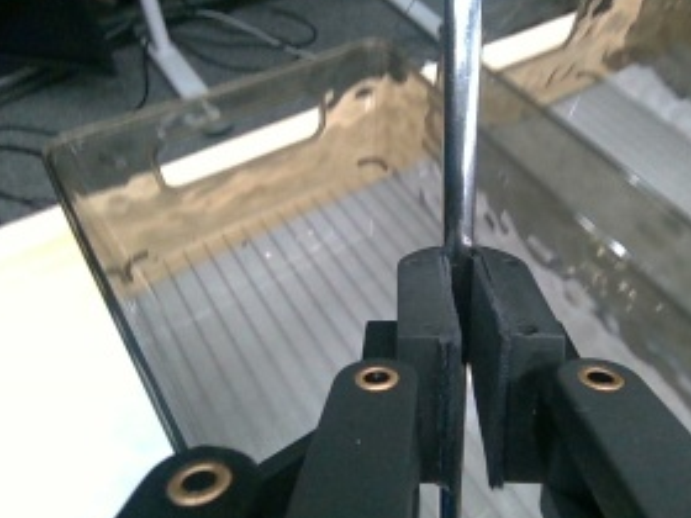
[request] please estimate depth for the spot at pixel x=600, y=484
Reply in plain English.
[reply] The spot at pixel x=600, y=484 lies at roughly 0.055 metres from the camera.
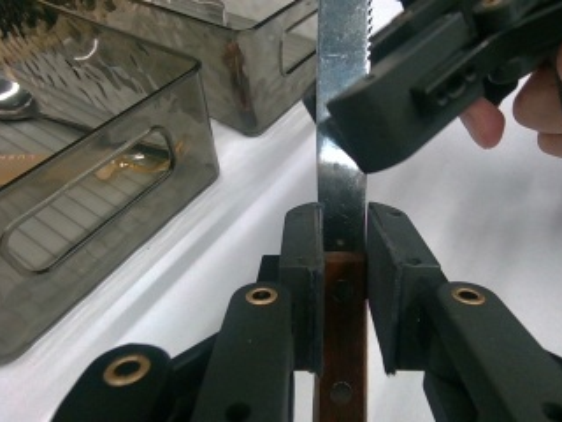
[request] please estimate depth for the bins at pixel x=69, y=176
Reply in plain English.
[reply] The bins at pixel x=69, y=176 lies at roughly 0.159 metres from the camera.
